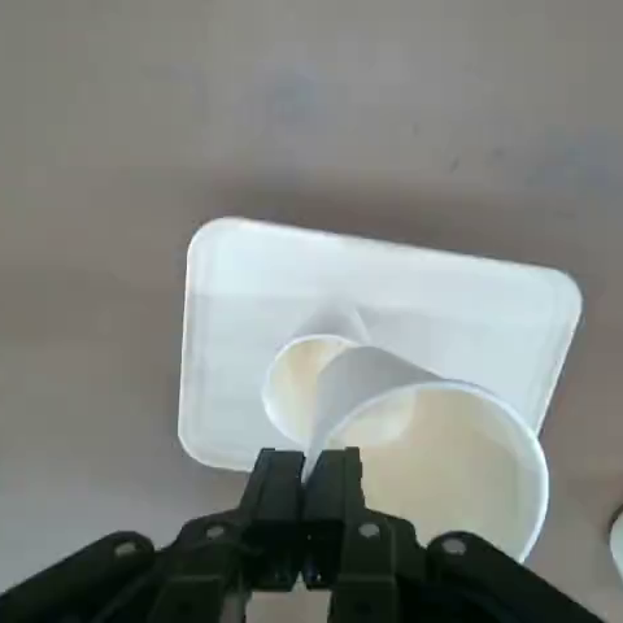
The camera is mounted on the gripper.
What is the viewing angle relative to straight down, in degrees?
20
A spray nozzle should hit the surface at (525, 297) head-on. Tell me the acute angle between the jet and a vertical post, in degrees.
1
